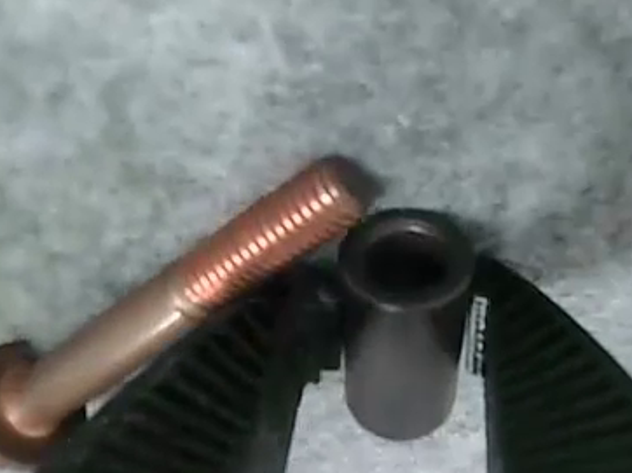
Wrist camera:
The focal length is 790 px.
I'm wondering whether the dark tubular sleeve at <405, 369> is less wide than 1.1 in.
Yes.
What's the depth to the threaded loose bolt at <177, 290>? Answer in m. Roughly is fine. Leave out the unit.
0.11
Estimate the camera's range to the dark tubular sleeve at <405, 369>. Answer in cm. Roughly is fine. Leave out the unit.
11
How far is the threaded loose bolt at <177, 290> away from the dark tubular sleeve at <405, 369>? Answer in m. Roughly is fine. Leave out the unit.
0.03
